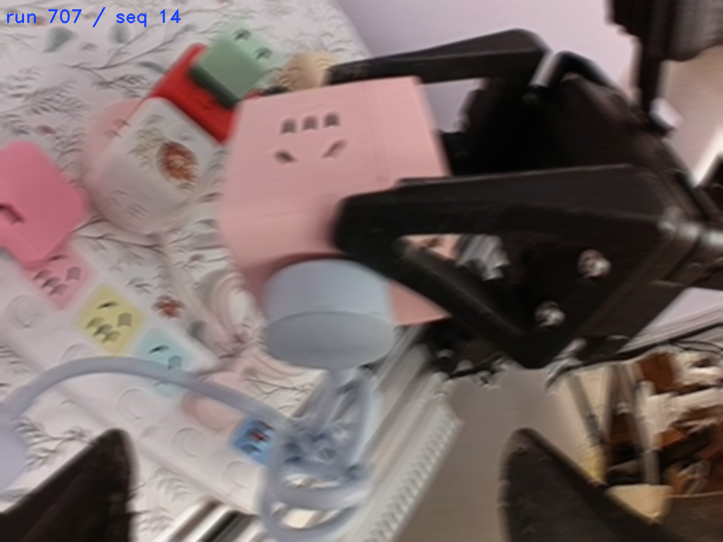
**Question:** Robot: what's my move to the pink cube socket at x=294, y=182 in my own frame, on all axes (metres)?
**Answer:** left: 0.006 m, up: 0.045 m, forward: 0.050 m

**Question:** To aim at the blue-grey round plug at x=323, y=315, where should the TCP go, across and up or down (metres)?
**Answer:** right: 0.001 m, up: 0.020 m

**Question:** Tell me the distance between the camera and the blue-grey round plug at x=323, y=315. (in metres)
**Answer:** 0.109 m

